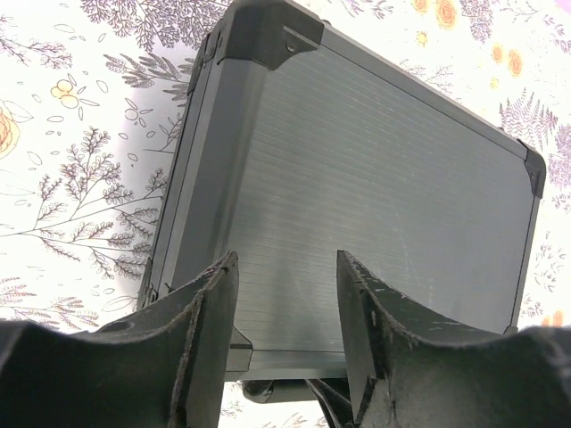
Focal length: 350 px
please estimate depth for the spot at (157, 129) 250 millimetres
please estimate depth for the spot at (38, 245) 220 millimetres
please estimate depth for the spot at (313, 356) 206 millimetres
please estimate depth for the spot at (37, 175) 217 millimetres
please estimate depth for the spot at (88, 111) 228 millimetres
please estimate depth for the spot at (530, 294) 518 millimetres
